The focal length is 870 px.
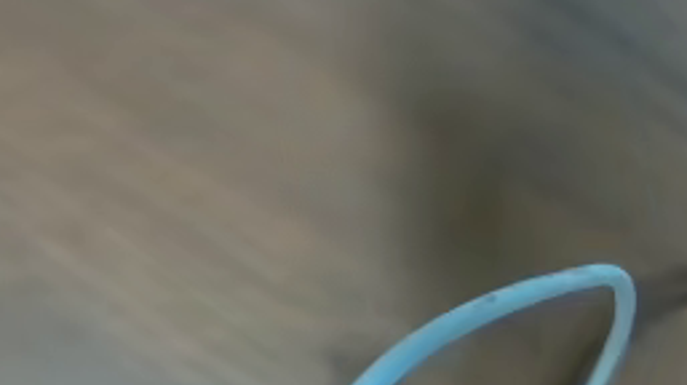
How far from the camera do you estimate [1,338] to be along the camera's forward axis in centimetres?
32.4

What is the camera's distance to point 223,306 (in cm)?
33.3

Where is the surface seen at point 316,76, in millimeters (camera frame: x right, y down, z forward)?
(-12, -48, 362)

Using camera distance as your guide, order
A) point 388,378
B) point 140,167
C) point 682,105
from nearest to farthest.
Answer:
point 388,378, point 140,167, point 682,105

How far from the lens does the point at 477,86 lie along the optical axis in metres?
0.366

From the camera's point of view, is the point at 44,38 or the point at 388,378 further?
the point at 44,38

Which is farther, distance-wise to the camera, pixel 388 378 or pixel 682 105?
pixel 682 105

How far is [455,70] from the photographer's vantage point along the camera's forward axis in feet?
1.204

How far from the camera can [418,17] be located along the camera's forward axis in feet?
1.223

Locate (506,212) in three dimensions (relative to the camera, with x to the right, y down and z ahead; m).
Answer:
(0.064, 0.008, 0.351)

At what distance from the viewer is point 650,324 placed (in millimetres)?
343

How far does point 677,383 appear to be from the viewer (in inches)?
13.27

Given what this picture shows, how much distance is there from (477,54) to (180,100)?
0.411ft

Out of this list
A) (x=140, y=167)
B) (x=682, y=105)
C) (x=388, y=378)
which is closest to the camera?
(x=388, y=378)

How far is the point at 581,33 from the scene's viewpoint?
0.375m

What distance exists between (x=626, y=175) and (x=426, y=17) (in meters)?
0.105

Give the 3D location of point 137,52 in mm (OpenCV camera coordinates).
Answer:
(-87, -59, 360)

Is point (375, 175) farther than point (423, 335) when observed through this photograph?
Yes

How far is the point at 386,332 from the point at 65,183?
14.0 centimetres

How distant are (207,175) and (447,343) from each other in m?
0.115

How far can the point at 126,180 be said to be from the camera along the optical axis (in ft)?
1.130

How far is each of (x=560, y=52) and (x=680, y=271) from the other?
102 millimetres

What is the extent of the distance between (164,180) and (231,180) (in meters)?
0.027
